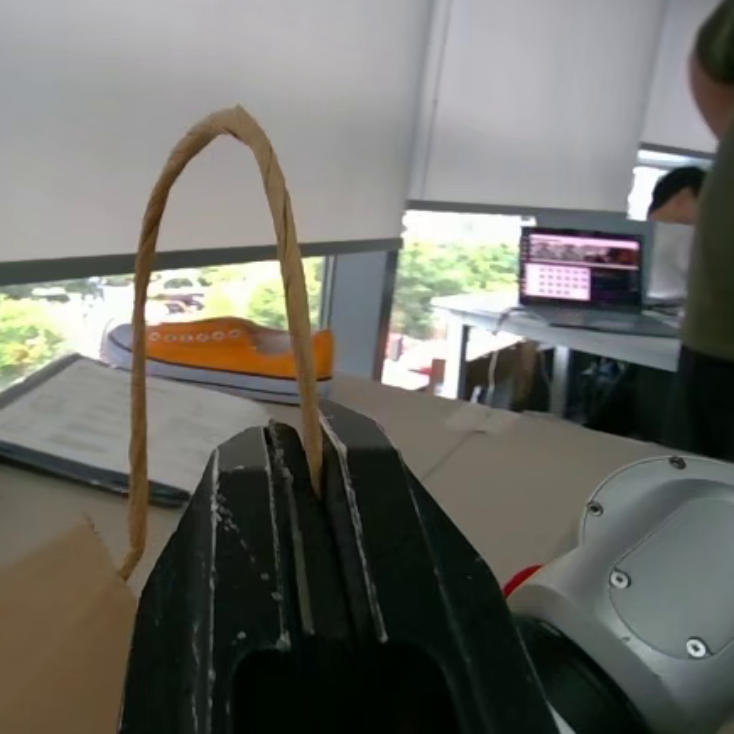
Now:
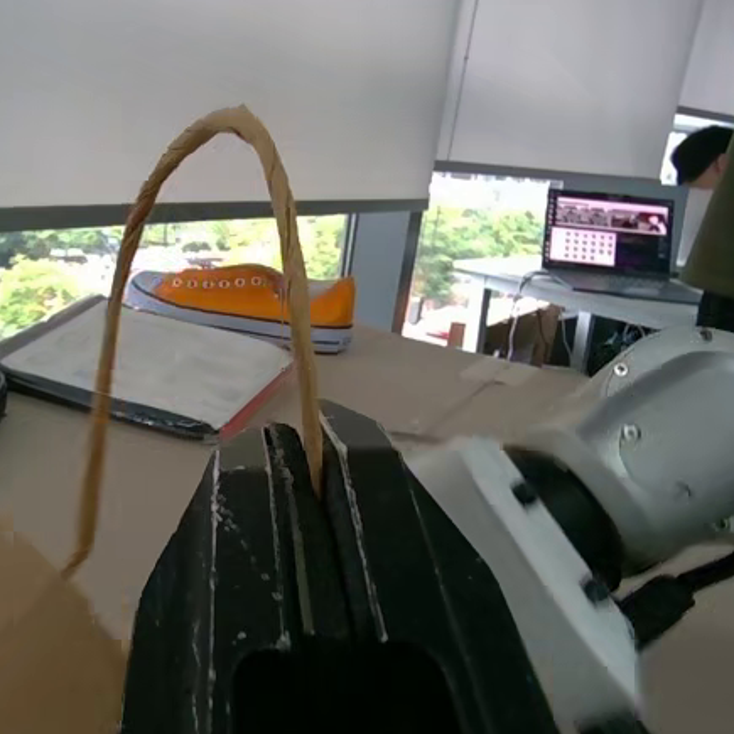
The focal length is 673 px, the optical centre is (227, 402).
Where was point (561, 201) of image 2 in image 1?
[533, 238]
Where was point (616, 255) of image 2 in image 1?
[590, 290]
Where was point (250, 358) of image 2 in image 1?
[230, 416]
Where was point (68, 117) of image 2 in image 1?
[41, 173]
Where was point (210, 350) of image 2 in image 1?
[188, 409]
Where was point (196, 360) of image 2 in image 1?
[175, 421]
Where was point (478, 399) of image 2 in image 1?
[461, 450]
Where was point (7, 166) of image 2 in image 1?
out of view
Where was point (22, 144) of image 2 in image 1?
out of view
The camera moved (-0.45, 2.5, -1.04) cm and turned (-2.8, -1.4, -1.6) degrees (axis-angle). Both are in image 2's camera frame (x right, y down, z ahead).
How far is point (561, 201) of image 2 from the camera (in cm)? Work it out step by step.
Same point in image 1: (533, 238)
Lens distortion: small
Without the rotation = (533, 238) rotated by (2.8, 1.4, 1.6) degrees = (562, 210)
Shift in y = 210 - 201 = 9 px, too small to triangulate
Depth by eye ≈ 148.4 cm
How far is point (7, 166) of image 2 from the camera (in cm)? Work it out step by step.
Same point in image 1: out of view, so can't triangulate
Depth by eye ≈ 78.1 cm
